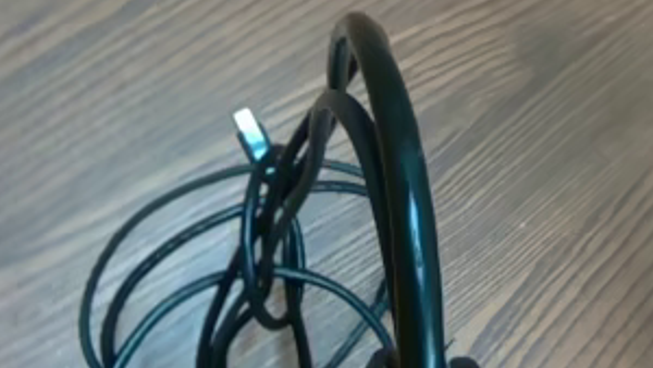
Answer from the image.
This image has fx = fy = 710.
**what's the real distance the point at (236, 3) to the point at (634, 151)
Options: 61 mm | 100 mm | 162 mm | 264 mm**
264 mm

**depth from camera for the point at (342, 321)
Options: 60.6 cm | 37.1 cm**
37.1 cm

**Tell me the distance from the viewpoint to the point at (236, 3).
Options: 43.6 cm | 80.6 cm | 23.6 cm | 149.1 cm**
43.6 cm

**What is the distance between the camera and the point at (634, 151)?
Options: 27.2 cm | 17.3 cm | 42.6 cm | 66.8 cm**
42.6 cm

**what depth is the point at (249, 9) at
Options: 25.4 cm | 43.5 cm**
43.5 cm

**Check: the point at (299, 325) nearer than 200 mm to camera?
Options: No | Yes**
No

